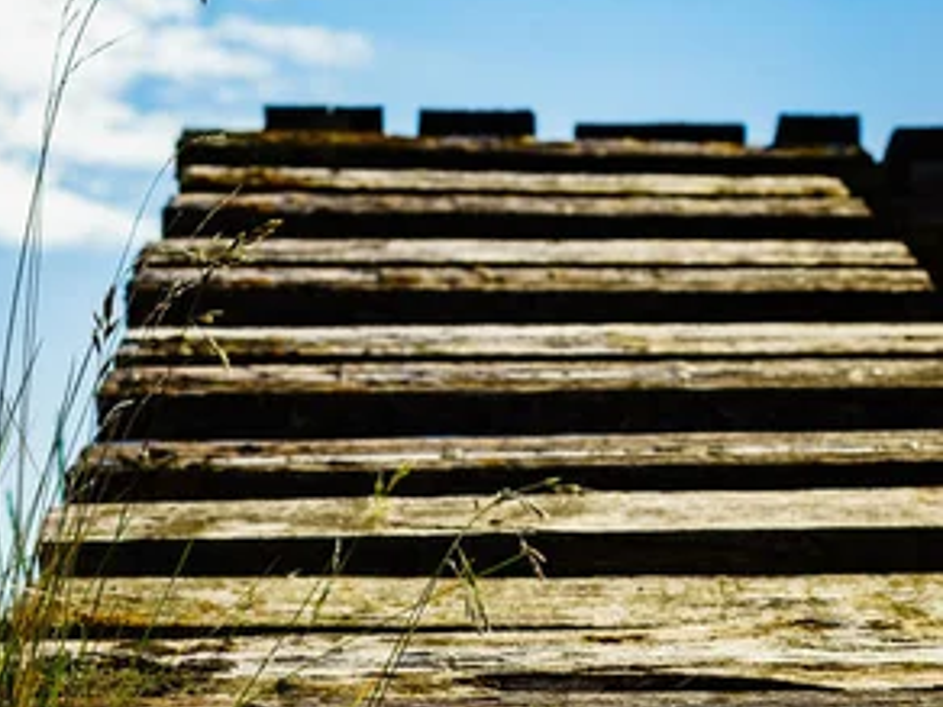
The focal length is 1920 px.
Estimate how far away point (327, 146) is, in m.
3.35
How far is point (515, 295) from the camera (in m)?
2.82
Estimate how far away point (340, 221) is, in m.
3.06
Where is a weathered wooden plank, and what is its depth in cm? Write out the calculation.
Pixel: (528, 292)
Endpoints: (127, 298), (934, 292)
Span in the image = sqrt((934 - 127)^2 + (298 - 292)^2) = 807 px
True span ≈ 118.0 cm
Distance = focal length * true span / span in the image = 1920 * 118.0 / 807 = 280.7 cm
